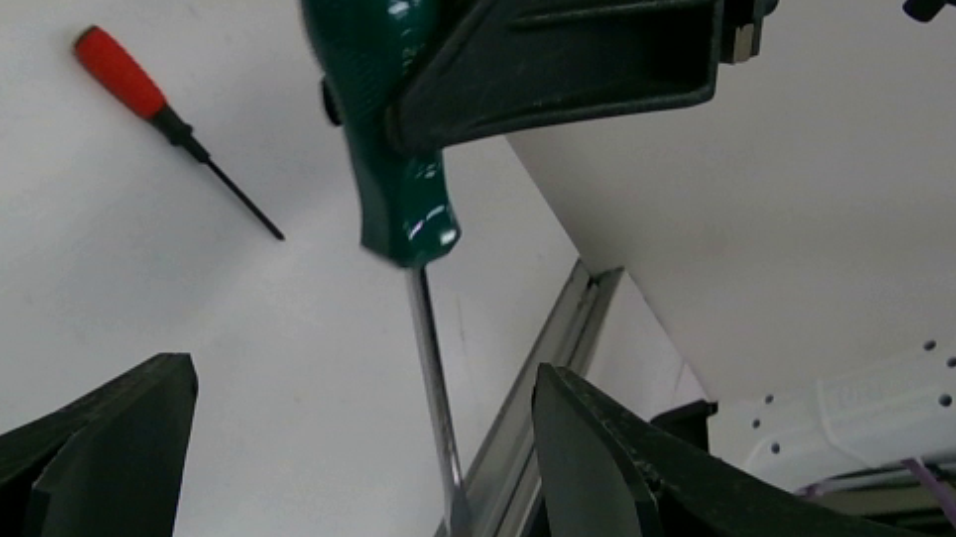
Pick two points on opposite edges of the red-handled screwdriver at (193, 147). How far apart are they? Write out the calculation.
True size: about 16.7 cm
Edge pixels: (81, 35), (285, 238)
Size in pixels = sqrt((285 - 81)^2 + (238 - 35)^2) = 288 px
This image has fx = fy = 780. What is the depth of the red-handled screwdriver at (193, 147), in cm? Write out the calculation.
Depth = focal length * true size / size in pixels = 780 * 16.7 / 288 = 45.2 cm
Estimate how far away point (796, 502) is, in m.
0.08
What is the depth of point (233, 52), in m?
0.53
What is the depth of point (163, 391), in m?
0.13
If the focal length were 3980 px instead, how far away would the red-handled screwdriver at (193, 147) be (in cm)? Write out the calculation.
Depth = focal length * true size / size in pixels = 3980 * 16.7 / 288 = 230.8 cm
